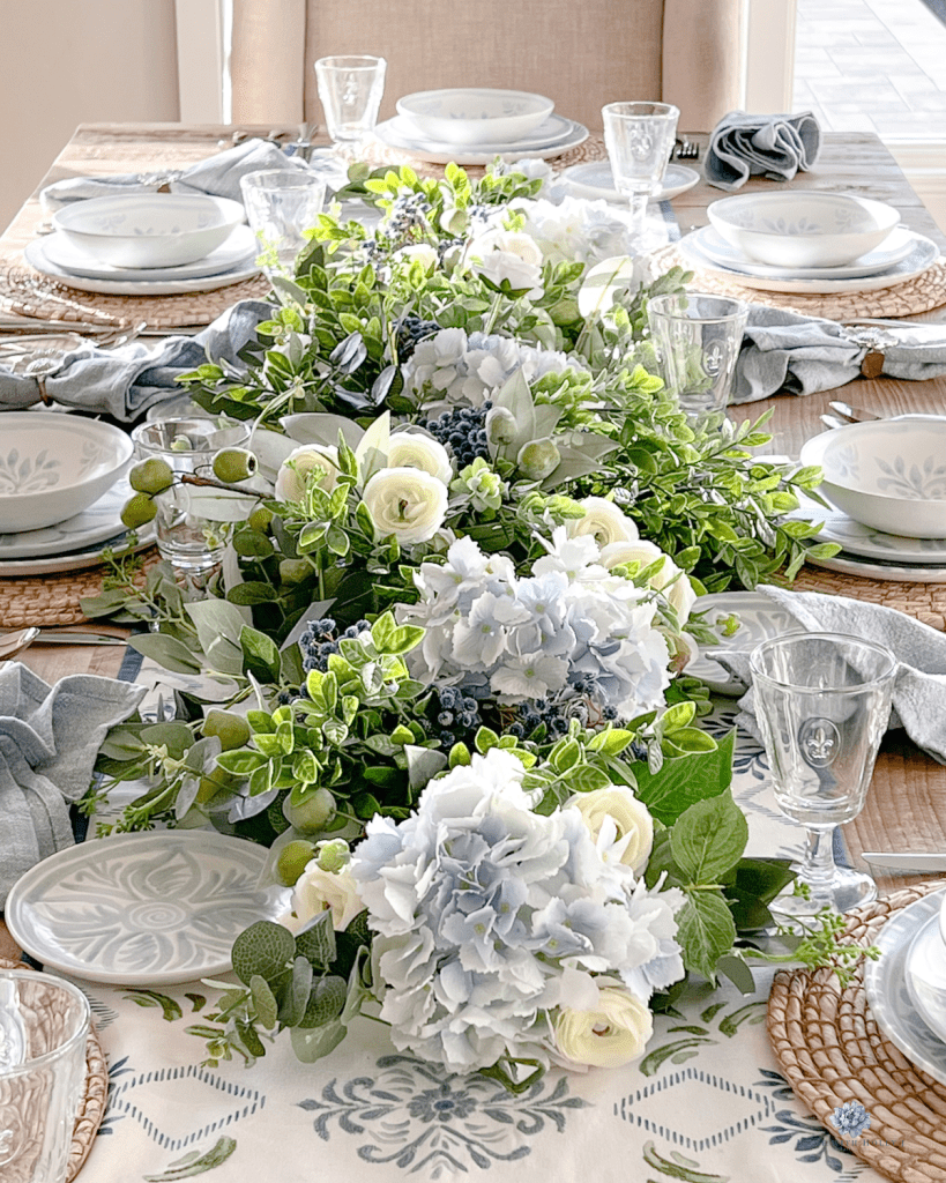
**Counting whichever dimension is longest, which is bigger, the white patterned bowl near column 803, row 228 or the blue-gray linen napkin near column 760, row 148?**
white patterned bowl

**What distance separates the white patterned bowl near column 803, row 228 from the blue-gray linen napkin near column 760, row 148 in m? Number only.**
0.24

**What length does the white salad plate near column 819, row 285 have in m? Number only.**
0.25

